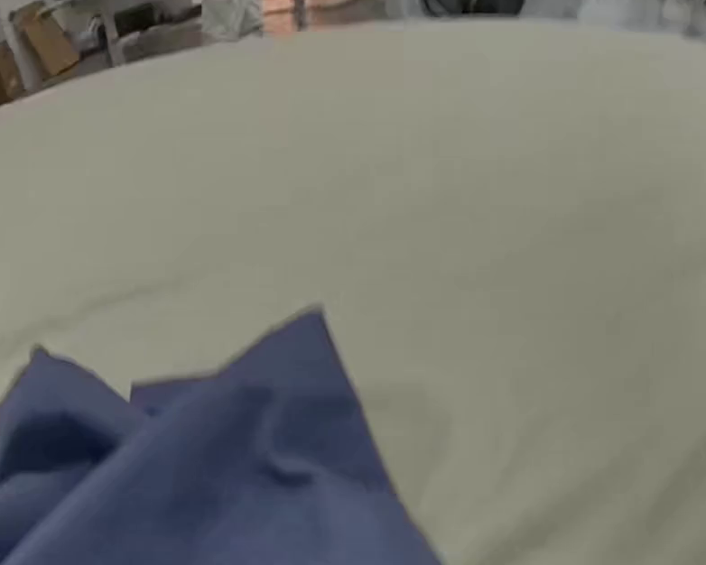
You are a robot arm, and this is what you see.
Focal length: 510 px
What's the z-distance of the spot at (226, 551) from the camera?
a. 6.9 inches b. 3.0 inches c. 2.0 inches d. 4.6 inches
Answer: a. 6.9 inches
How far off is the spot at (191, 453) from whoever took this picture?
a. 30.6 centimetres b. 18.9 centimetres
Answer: b. 18.9 centimetres
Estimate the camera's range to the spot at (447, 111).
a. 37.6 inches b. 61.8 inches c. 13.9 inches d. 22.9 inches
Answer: c. 13.9 inches
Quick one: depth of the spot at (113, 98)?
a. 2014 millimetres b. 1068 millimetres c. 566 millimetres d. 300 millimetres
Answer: c. 566 millimetres
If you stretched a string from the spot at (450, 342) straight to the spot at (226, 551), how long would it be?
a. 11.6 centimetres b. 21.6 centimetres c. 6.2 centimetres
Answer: a. 11.6 centimetres
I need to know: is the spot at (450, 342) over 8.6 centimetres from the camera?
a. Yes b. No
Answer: a. Yes
